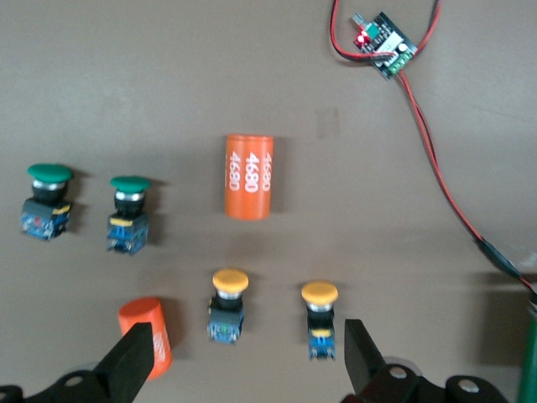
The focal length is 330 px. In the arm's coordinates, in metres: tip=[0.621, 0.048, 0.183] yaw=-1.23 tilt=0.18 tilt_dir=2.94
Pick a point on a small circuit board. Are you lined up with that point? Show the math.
Small circuit board: at (383, 46)
Where the gripper would land: (278, 218)
Gap right in the picture ≈ 0.099 m
Gap up in the picture ≈ 0.169 m
Picture right, in the arm's axes = (cos(yaw), sin(yaw)) = (cos(-1.23), sin(-1.23)) = (0.334, -0.942)
Picture up, in the arm's axes = (-sin(yaw), cos(yaw)) = (0.942, 0.334)
Move = gap right · picture right + gap up · picture up = 0.099 · (0.334, -0.942) + 0.169 · (0.942, 0.334) = (0.192, -0.037) m
Target = tip + move = (0.621, 0.048) + (0.192, -0.037) = (0.813, 0.011) m
Length of the move = √(0.192² + (-0.037)²) = 0.196 m
Lined up (within 0.02 m)? 0.196 ≥ 0.02, so no
